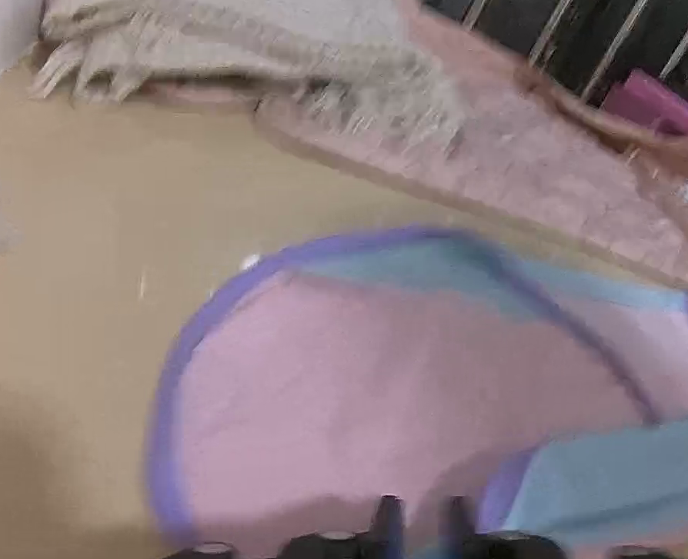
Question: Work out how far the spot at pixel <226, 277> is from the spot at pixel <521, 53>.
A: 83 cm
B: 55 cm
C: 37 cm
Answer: A

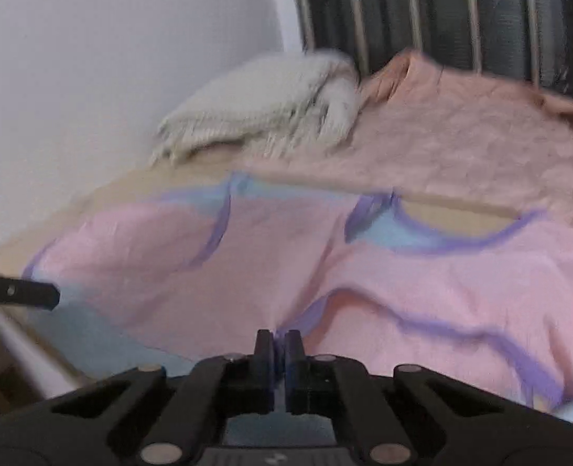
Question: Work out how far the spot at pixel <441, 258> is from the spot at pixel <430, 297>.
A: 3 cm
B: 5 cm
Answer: B

